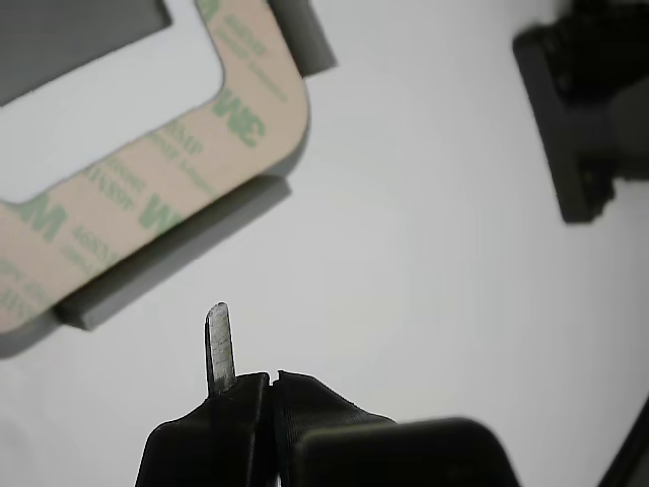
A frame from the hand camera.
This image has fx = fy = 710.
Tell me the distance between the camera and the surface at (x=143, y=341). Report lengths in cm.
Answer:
About 28 cm from the camera.
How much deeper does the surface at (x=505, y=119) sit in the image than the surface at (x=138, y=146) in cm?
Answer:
Something like 25 cm.
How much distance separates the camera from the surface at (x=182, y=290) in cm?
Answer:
About 29 cm.
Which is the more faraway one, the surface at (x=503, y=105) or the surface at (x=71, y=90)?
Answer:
That's the surface at (x=503, y=105).
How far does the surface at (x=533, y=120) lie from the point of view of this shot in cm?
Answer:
About 49 cm from the camera.
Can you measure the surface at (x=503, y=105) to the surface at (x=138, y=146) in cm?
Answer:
Just about 31 cm.
